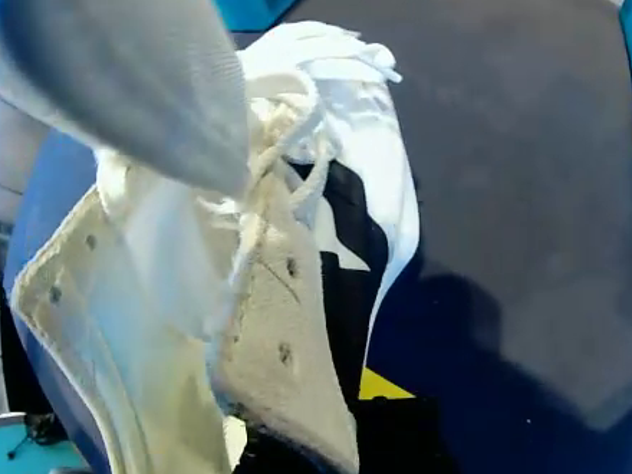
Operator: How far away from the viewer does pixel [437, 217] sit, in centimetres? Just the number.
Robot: 19.5
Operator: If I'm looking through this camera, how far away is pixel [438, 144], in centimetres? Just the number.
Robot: 20.6
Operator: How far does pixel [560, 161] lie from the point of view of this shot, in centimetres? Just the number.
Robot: 17.3
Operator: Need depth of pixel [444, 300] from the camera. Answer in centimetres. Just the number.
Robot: 18.2
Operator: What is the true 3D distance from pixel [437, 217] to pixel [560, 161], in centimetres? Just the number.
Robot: 11.7
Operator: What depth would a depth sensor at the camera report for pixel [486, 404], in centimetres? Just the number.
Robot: 15.7
